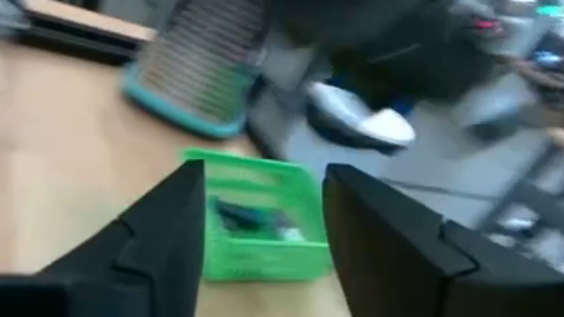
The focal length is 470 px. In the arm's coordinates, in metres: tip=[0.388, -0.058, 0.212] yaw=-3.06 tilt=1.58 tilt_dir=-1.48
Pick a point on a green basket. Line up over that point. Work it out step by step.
Green basket: at (256, 215)
Spot straight below the gripper: below the image
Gap right in the image ≈ 0.106 m
Gap up in the image ≈ 0.294 m
Image right, in the arm's axes = (cos(yaw), sin(yaw)) = (cos(-3.06), sin(-3.06)) = (-0.997, -0.082)
Image up, in the arm's axes = (-sin(yaw), cos(yaw)) = (0.082, -0.997)
Move = gap right × image right + gap up × image up = 0.106 × (-0.997, -0.082) + 0.294 × (0.082, -0.997) = (-0.082, -0.302) m
Target = tip + move = (0.388, -0.058) + (-0.082, -0.302) = (0.306, -0.360) m
Distance to move = √((-0.082)² + (-0.302)²) = 0.313 m
Lined up already (within 0.02 m)? 0.313 ≥ 0.02, so no
